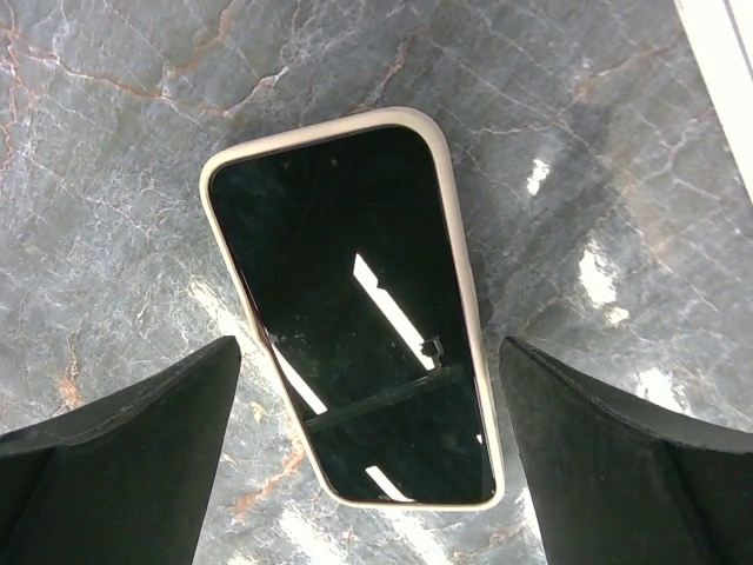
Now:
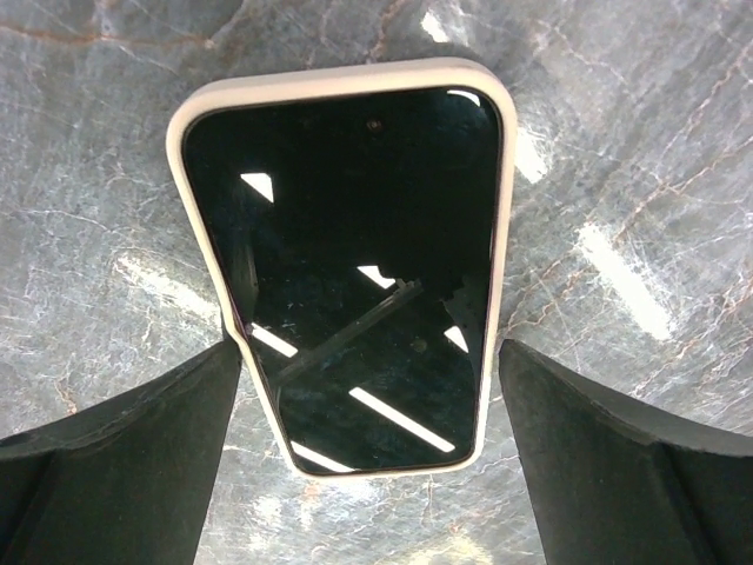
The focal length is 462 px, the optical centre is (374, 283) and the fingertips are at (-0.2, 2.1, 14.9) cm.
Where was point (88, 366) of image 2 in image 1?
[94, 328]
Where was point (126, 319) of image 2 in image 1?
[130, 296]
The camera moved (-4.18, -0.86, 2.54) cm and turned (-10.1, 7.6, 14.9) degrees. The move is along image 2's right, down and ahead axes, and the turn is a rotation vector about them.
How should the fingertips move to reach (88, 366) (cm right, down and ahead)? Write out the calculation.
Match in image 1: (94, 328)
Lens distortion: small
With the camera's turn undone = (94, 328) rotated by (10.1, -7.6, -14.9) degrees = (21, 332)
Shift in x = 21 - 88 = -67 px
Pixels from centre = 21 - 374 = -353 px
Depth = (focal length · move right - pixels from centre · move ahead) / shift = (462 · (-4.18) - (-353) · 2.54) / (-67) = (-1931.16 - (-896.62)) / (-67) = -1034.54 / (-67) = 15.4 cm
Right of the camera = (x - centre x) · depth / focal length = (88 - 374) · 15.4 / 462 = -9.5 cm
Down from the camera = (y - centre y) · depth / focal length = (366 - 283) · 15.4 / 462 = 2.8 cm
From the fingertips = (right, down, depth) - fingertips = (-9.5, 2.8, 15.4) - (-0.2, 2.1, 14.9) = (-9.3, 0.7, 0.5) cm
Between the fingers? no
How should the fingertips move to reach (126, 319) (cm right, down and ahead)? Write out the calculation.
Match in image 1: (130, 296)
Lens distortion: small
With the camera's turn undone = (130, 296) rotated by (10.1, -7.6, -14.9) degrees = (48, 289)
Shift in x = 48 - 126 = -78 px
Pixels from centre = 48 - 374 = -326 px
Depth = (focal length · move right - pixels from centre · move ahead) / shift = (462 · (-4.18) - (-326) · 2.54) / (-78) = (-1931.16 - (-828.04)) / (-78) = -1103.12 / (-78) = 14.1 cm
Right of the camera = (x - centre x) · depth / focal length = (126 - 374) · 14.1 / 462 = -7.6 cm
Down from the camera = (y - centre y) · depth / focal length = (319 - 283) · 14.1 / 462 = 1.1 cm
From the fingertips = (right, down, depth) - fingertips = (-7.6, 1.1, 14.1) - (-0.2, 2.1, 14.9) = (-7.4, -1.0, -0.8) cm
Between the fingers? no
